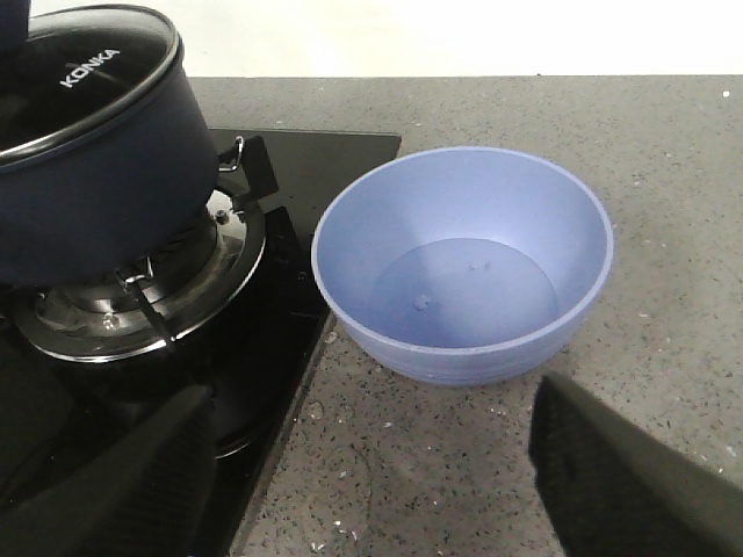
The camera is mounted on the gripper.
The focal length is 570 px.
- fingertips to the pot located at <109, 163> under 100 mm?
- no
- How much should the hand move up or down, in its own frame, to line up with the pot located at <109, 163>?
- up by 20 mm
